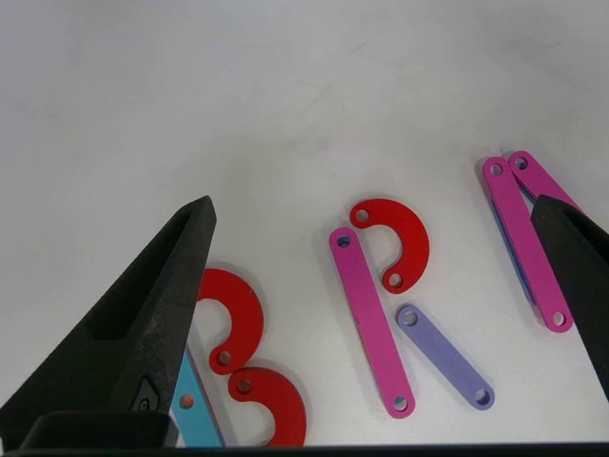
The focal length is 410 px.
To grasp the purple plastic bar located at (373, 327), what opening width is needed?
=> Roughly 2.1 cm
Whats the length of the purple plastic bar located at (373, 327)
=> Roughly 13.0 cm
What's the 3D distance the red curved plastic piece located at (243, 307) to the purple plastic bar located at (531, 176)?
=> Roughly 22.1 cm
